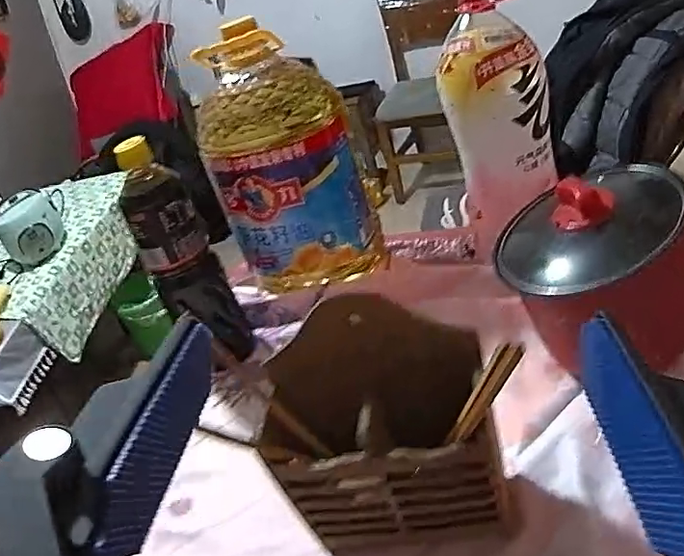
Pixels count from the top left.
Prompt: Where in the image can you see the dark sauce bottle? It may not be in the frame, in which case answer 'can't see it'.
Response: 180,251

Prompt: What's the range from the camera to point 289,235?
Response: about 624 mm

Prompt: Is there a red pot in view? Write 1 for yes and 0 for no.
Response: 1

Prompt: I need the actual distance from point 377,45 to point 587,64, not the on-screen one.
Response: about 1720 mm

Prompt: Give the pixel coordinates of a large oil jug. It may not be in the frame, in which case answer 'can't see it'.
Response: 286,184

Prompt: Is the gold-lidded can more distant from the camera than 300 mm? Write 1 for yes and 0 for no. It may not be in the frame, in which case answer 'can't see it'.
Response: can't see it

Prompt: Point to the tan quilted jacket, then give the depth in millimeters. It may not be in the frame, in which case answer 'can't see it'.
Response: can't see it

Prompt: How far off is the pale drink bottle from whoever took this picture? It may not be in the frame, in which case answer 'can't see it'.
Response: about 503 mm

